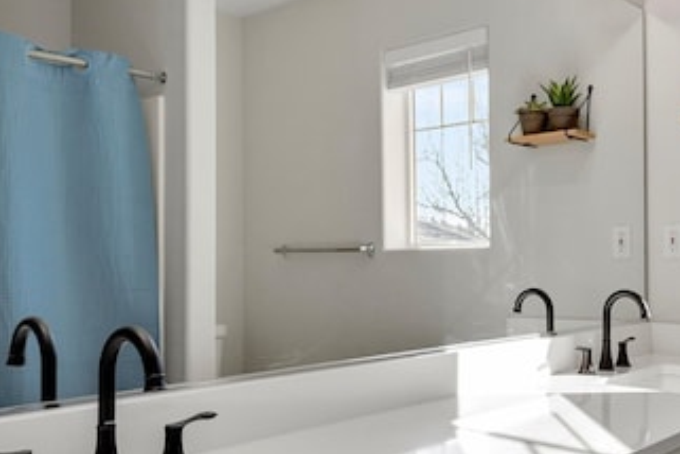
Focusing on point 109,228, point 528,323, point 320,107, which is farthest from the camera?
point 528,323

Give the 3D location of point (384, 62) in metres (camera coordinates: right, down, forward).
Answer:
(0.11, -0.37, 1.82)

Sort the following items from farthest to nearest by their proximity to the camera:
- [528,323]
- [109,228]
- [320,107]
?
[528,323], [320,107], [109,228]

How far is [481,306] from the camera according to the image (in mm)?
2057

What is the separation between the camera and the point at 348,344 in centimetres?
168

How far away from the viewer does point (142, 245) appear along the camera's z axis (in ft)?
4.47

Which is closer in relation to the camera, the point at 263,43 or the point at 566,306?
the point at 263,43

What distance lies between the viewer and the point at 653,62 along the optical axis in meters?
2.61

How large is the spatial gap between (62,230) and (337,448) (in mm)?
574

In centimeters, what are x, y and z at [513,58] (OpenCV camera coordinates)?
(49, -47, 217)

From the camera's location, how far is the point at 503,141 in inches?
84.1

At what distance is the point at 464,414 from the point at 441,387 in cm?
17

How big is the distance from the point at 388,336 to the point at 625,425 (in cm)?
56

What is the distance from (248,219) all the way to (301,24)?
1.39 ft

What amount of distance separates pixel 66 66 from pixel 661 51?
80.0 inches

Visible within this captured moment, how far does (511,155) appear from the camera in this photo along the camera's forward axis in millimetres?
2173

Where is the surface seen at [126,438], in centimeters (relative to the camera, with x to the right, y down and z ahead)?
(-33, 34, 130)

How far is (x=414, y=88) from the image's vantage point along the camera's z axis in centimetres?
189

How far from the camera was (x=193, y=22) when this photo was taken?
1448 mm

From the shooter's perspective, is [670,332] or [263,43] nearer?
[263,43]

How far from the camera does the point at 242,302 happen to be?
1484 mm

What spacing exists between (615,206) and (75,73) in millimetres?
1782

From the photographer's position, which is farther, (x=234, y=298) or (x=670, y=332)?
(x=670, y=332)
